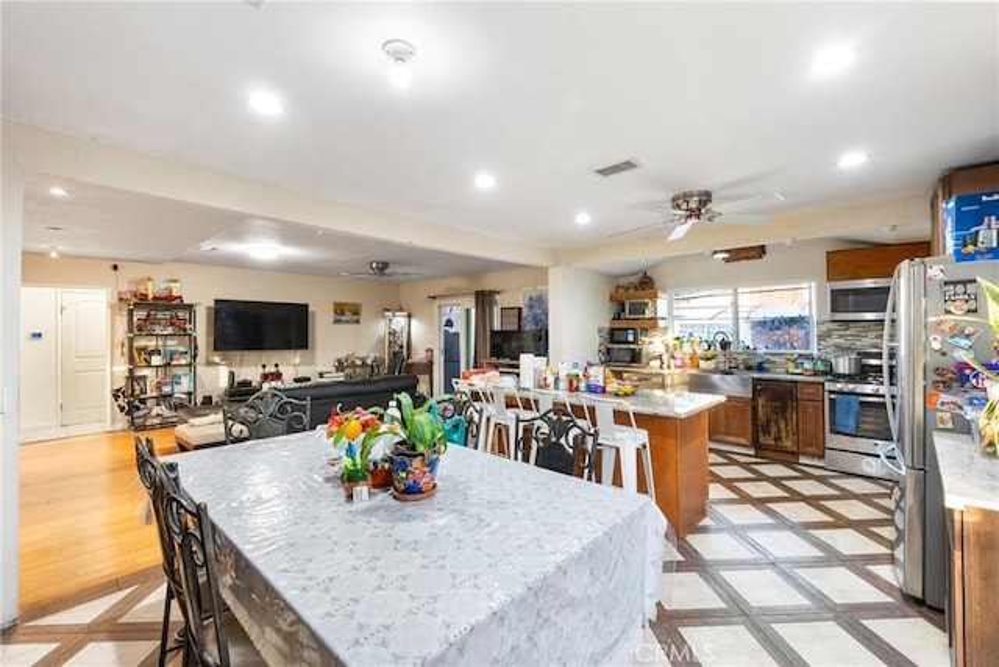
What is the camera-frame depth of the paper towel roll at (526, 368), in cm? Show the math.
Edge pixels: (526, 353), (526, 388)
Physical span parallel to the image plane ≈ 31.0 cm
Span in the image = 388 - 353 = 35 px
Focal length ≈ 430 px
Depth = focal length * physical span / span in the image = 430 * 31.0 / 35 = 380.9 cm
